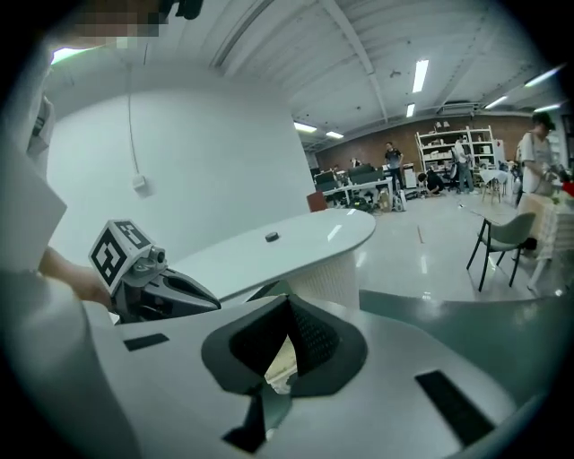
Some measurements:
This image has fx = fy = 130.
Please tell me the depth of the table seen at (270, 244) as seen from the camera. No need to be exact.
About 45 centimeters.
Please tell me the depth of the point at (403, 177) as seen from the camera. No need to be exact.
About 363 centimeters.
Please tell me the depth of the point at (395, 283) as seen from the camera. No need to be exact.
About 88 centimeters.
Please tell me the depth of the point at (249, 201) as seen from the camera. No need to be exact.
About 117 centimeters.
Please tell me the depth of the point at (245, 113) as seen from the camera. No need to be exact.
About 110 centimeters.
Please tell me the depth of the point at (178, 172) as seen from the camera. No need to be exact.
About 75 centimeters.
